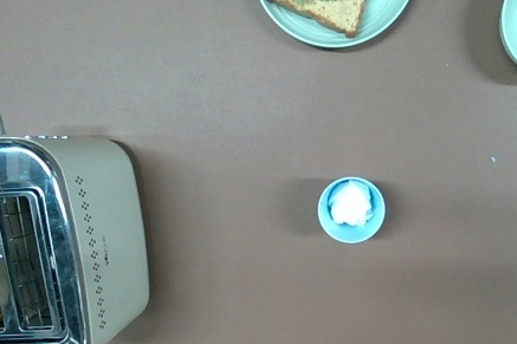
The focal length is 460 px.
Give your best guess for how wide the white tissue seen at x=350, y=208 is. (Unit: meters)
0.052
Tell me the distance from the viewpoint to the white tissue seen at x=350, y=208. (Unit: meters)
0.580
distance the plate seen at x=387, y=1 and the white tissue seen at x=350, y=208
(Unit: meters)
0.255
